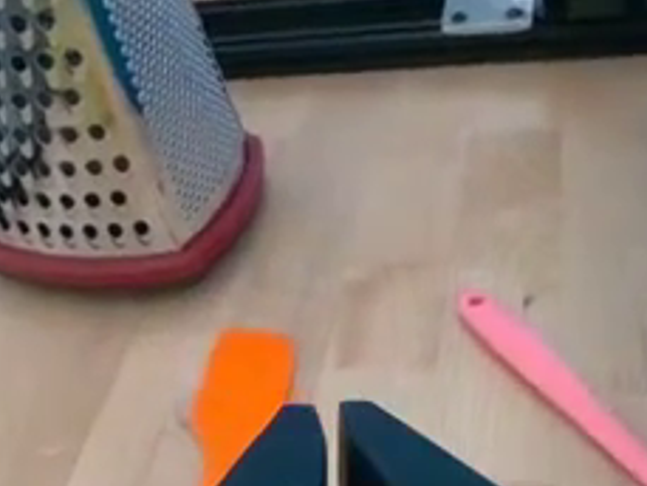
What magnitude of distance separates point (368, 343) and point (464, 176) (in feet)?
0.387

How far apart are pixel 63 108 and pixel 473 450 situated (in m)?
0.217

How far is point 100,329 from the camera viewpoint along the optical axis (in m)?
0.432

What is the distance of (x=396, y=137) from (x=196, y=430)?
0.210m

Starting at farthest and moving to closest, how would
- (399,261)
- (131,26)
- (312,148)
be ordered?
(312,148) > (399,261) > (131,26)

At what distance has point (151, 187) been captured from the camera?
406mm

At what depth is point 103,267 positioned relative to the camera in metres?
0.428

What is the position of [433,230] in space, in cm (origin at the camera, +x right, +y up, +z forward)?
(5.1, 0.6, 44.4)

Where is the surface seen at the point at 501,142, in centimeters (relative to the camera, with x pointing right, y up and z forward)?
(9.0, 5.1, 48.6)

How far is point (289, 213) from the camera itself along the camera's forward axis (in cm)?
47.3

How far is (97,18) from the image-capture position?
0.361 m

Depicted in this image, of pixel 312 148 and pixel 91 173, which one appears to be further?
pixel 312 148

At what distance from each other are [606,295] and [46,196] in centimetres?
24.9

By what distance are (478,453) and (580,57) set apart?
272 millimetres

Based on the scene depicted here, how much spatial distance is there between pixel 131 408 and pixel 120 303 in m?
0.069

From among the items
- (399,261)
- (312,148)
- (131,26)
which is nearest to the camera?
(131,26)

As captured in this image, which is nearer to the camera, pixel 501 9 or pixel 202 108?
pixel 202 108

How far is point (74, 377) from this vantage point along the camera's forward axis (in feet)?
1.350

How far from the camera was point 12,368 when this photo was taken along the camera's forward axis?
42.2cm

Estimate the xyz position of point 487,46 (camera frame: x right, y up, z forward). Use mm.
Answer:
(92, 112, 537)

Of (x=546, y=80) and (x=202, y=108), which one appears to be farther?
(x=546, y=80)

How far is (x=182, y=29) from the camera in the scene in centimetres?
40.3

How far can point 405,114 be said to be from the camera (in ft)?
1.704
